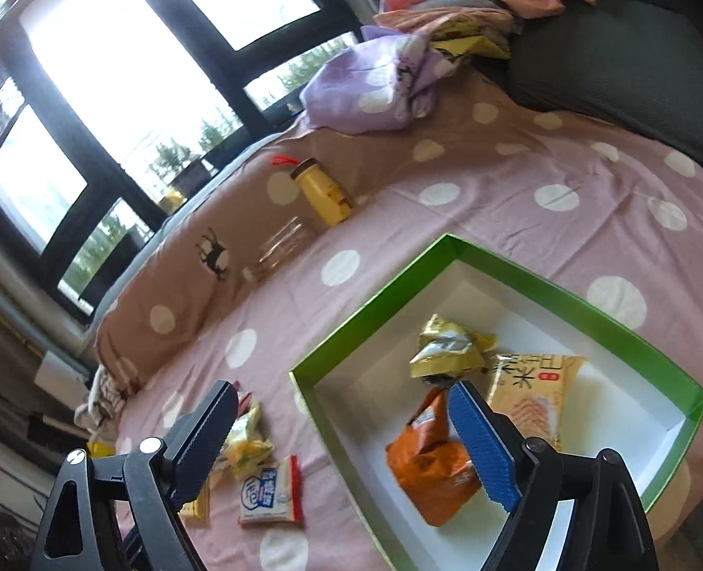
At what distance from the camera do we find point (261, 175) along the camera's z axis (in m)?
0.561

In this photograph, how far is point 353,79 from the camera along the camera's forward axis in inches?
20.37

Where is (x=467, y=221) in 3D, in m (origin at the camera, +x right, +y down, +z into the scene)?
(0.157, -0.088, 0.375)

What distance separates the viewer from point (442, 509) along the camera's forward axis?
0.155 m

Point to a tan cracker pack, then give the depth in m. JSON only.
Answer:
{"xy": [530, 397], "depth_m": 0.172}

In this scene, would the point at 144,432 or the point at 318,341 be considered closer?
the point at 318,341

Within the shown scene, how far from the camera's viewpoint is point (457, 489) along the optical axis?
0.150m

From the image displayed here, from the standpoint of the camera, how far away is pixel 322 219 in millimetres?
566

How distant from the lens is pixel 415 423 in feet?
0.632

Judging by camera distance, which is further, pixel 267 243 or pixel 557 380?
pixel 267 243

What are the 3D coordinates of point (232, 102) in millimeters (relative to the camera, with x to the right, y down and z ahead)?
(-464, -736, 952)

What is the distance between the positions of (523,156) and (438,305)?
34.4cm

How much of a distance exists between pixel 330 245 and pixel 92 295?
1.328 meters

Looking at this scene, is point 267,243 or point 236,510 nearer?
point 236,510

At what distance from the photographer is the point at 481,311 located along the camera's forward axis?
0.278 metres

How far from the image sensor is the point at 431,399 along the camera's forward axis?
0.672ft

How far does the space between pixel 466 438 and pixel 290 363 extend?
311 mm

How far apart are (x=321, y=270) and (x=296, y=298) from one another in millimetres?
59
